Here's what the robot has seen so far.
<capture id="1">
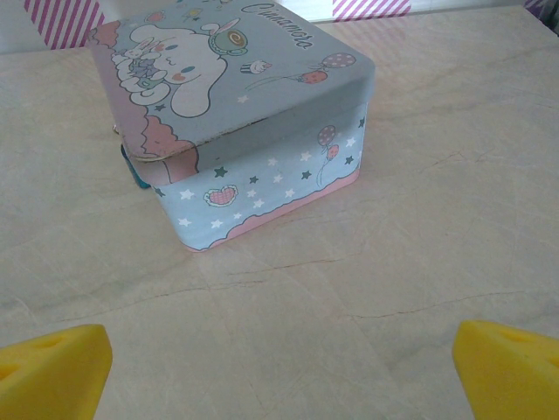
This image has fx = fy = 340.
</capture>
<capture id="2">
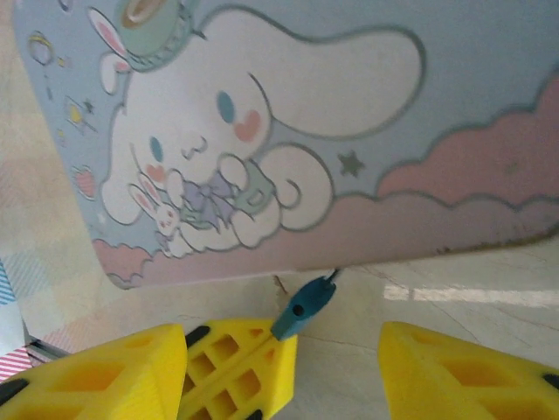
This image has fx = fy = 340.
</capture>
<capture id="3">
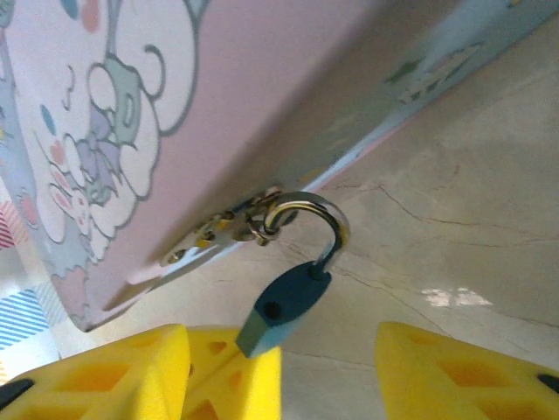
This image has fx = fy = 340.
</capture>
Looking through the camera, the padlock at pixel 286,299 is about 9.1 cm away.
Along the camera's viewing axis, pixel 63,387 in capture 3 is 6.3 cm out.
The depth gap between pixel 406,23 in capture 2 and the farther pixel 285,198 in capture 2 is 2.3 cm.
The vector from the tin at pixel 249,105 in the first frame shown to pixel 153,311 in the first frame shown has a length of 11.6 cm.
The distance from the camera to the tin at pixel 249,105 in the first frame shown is 16.1 cm.
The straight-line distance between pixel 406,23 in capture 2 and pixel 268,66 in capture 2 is 3.0 cm.
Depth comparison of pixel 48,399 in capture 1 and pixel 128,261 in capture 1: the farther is pixel 128,261 in capture 1.
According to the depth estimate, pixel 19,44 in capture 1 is 41.9 cm from the camera.
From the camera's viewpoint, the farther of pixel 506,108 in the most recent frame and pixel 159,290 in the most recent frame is pixel 159,290 in the most recent frame.
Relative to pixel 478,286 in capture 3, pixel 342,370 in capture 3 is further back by 4.7 cm.
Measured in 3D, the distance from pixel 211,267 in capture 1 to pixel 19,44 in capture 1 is 43.0 cm.
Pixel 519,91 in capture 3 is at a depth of 8.0 cm.
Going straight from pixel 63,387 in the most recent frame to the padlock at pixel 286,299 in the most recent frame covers 5.1 cm.
